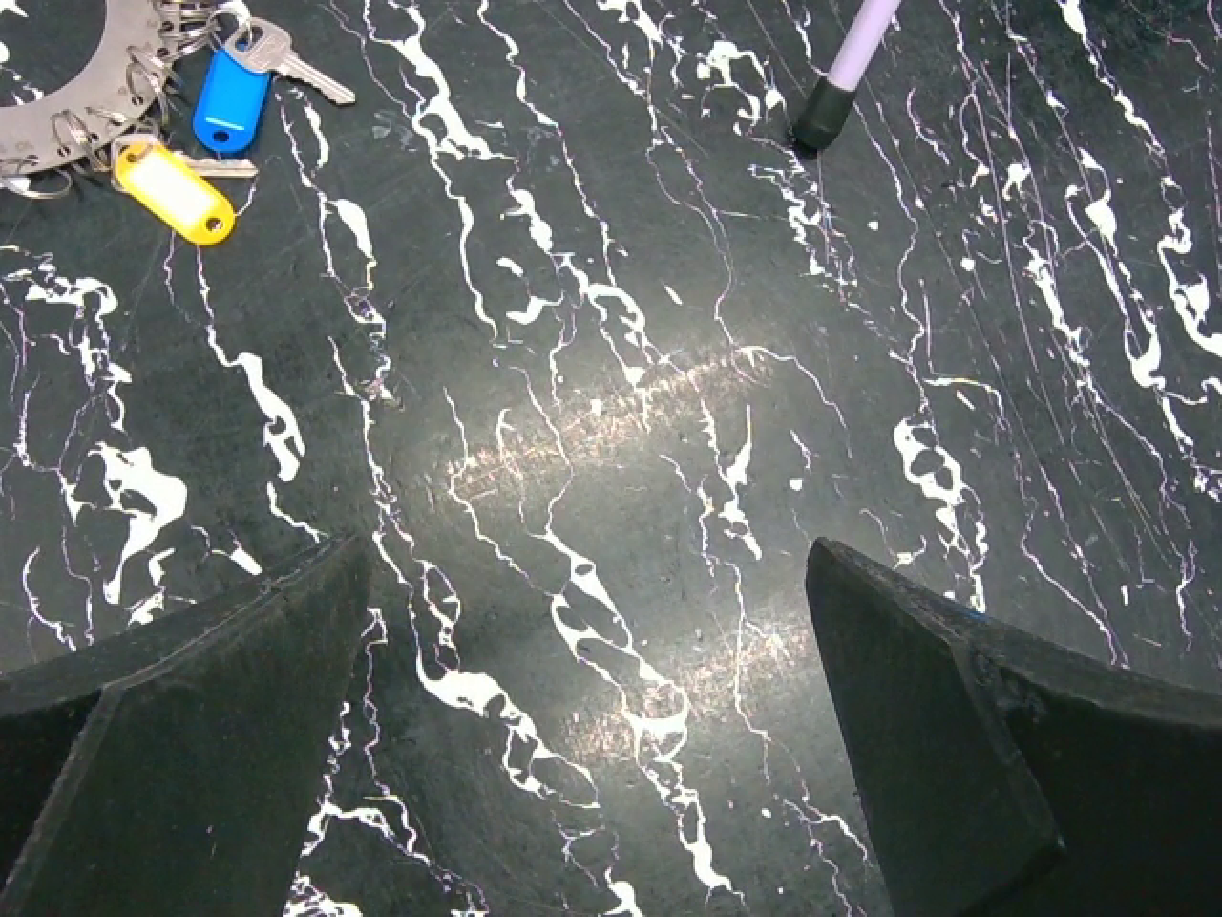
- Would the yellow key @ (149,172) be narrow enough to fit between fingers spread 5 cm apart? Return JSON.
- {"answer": true}
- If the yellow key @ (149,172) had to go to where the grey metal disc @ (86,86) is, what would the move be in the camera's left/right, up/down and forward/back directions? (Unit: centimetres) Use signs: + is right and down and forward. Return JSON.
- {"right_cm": -2.6, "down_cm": -3.4, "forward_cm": 0.2}
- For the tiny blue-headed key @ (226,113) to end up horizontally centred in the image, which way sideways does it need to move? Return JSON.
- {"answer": "right"}
